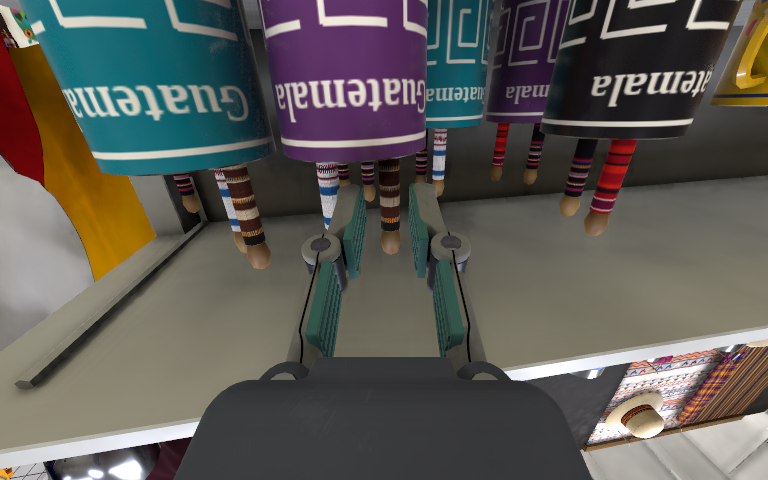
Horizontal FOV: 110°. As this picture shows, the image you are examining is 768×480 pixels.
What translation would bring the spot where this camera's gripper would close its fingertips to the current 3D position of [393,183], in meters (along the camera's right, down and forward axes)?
(0.004, -0.022, 0.016)

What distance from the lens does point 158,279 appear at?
286 millimetres

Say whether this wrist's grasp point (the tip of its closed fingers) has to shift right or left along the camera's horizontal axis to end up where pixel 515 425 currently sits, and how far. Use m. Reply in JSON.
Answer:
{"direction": "right", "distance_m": 0.021}

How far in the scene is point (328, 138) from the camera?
112 millimetres

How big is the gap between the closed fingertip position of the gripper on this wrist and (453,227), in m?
0.26

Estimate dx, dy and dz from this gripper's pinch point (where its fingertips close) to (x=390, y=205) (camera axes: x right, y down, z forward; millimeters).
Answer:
(2, -10, 21)

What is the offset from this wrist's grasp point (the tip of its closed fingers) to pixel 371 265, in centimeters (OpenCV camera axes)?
(-1.5, 3.8, 16.0)

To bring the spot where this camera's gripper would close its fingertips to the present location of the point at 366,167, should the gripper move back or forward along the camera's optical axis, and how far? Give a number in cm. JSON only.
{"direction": "forward", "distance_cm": 11.7}

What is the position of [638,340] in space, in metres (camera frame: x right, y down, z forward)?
(0.183, 0.072, 0.195)

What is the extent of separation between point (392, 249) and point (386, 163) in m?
0.05

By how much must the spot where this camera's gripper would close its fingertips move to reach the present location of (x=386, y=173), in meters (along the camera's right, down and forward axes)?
(0.000, -0.027, 0.013)

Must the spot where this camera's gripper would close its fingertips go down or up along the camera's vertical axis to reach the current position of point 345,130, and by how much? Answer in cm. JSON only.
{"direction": "up", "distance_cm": 3.4}

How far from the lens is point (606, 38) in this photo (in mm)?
137

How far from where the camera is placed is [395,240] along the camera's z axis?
16.8cm

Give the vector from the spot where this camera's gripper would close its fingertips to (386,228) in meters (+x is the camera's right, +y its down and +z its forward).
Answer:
(0.000, 0.003, 0.029)

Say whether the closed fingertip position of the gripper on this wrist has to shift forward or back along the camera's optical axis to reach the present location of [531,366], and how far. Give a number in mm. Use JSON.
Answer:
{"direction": "forward", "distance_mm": 44}

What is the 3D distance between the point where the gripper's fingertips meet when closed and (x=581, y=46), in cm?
14.3

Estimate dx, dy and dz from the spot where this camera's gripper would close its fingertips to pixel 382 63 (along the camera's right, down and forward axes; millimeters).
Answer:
(-2, -57, -33)
